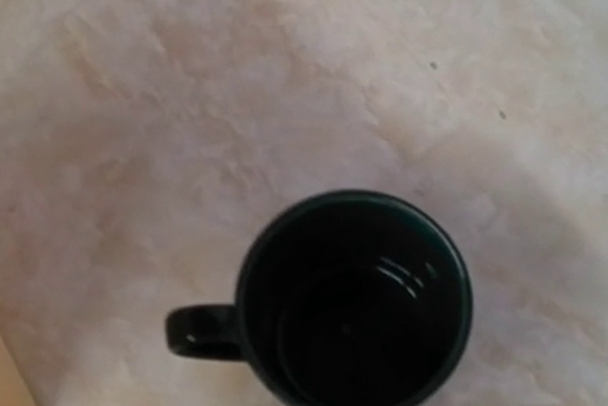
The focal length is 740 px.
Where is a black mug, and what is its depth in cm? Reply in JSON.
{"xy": [349, 315], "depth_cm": 34.8}
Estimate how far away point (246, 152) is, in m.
0.39
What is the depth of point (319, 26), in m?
0.42
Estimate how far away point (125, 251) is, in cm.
38.0
